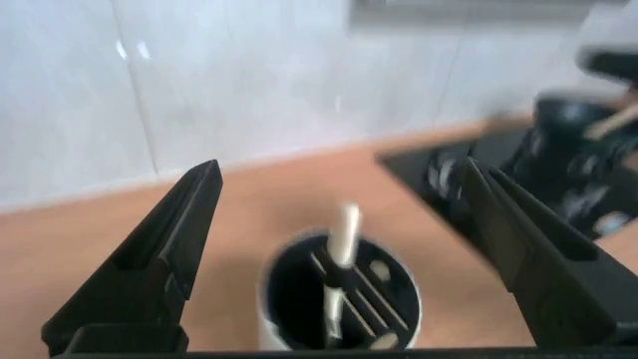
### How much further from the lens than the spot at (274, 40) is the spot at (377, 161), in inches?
8.2

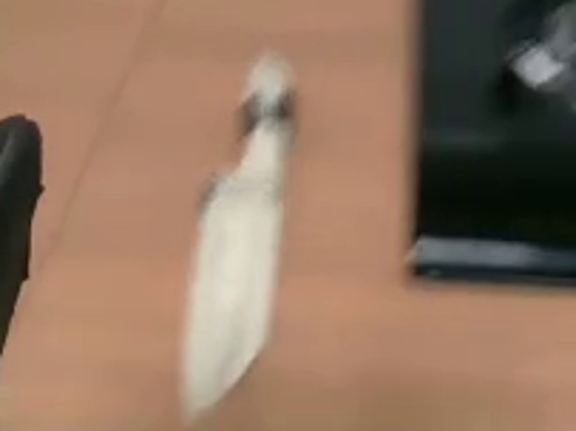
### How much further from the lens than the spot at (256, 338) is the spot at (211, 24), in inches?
7.5

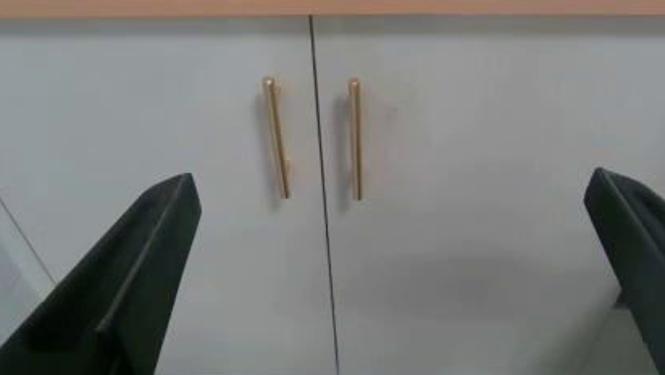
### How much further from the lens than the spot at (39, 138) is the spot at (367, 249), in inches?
4.0

